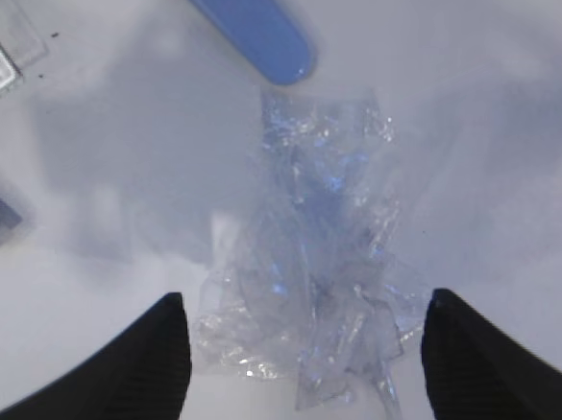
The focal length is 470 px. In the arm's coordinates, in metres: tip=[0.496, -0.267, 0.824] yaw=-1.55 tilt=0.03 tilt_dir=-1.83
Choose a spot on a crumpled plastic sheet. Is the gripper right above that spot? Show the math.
Crumpled plastic sheet: pixel (316, 282)
Spot straight below the gripper: (299, 241)
Error right in the picture: about 0.006 m
Error up in the picture: about -0.015 m
Picture right, in the arm's axes = (cos(yaw), sin(yaw)) = (cos(-1.55), sin(-1.55)) = (0.021, -1.000)
Picture up, in the arm's axes = (-sin(yaw), cos(yaw)) = (1.000, 0.021)
Move = error right * picture right + error up * picture up = 0.006 * (0.021, -1.000) + (-0.015) * (1.000, 0.021) = (-0.015, -0.006) m
Goal = tip + move = (0.496, -0.267) + (-0.015, -0.006) = (0.481, -0.273) m
Length of the move = sqrt((-0.015)^2 + (-0.006)^2) = 0.016 m
Lined up (within 0.02 m)? 0.016 < 0.02, so yes
